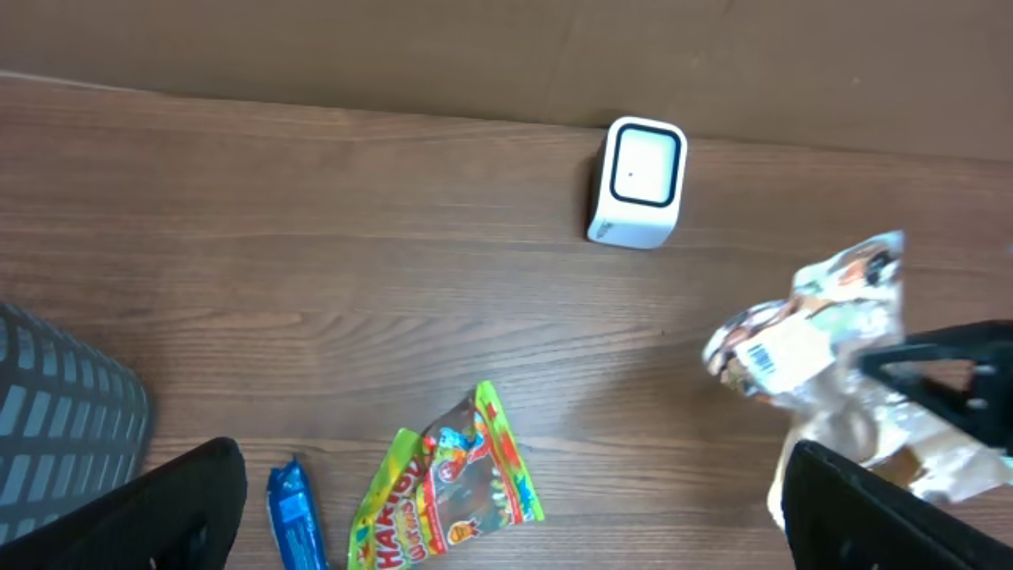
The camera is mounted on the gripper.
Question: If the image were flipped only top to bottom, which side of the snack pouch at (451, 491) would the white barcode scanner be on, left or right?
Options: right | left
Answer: right

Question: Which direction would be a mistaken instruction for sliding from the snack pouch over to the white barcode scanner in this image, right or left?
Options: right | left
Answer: left

